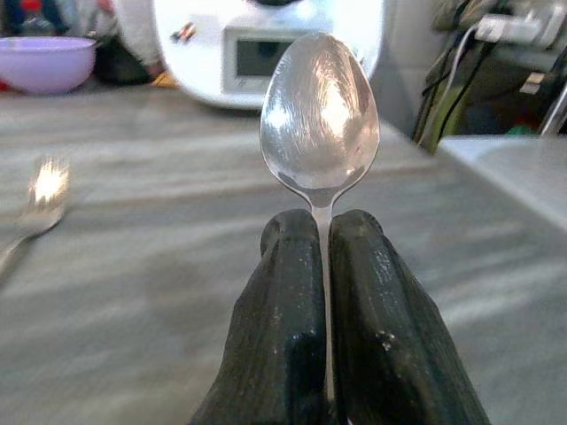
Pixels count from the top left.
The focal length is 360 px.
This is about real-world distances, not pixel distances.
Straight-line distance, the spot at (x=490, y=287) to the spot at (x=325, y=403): 16.2cm.
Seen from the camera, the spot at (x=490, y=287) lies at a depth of 19.1cm.
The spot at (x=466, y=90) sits 64.6cm from the camera.
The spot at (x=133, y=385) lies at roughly 13.8cm from the camera.
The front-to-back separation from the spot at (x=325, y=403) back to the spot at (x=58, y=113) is 37.2cm.
